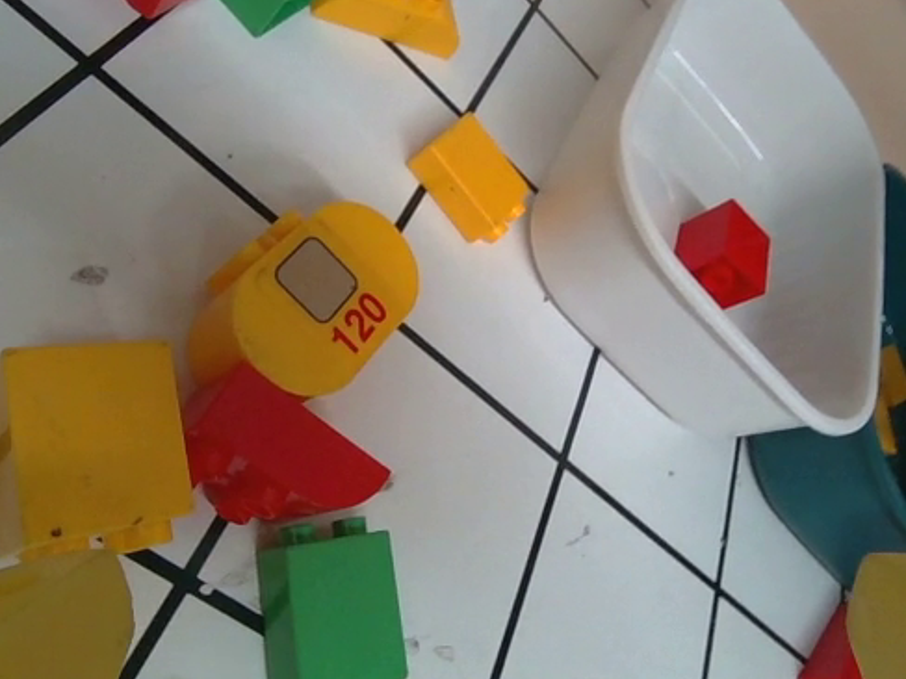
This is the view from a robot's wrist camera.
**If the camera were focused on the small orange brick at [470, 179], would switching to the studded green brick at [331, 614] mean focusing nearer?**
yes

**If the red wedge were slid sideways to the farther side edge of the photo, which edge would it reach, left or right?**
right

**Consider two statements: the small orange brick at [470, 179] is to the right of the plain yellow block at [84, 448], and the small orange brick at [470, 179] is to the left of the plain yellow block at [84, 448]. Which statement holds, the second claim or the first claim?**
the first claim

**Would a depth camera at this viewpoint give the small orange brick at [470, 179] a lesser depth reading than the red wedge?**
no

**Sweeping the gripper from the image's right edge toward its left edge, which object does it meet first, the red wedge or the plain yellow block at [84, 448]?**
the red wedge

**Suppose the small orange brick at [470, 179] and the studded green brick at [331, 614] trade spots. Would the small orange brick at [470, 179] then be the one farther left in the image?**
yes

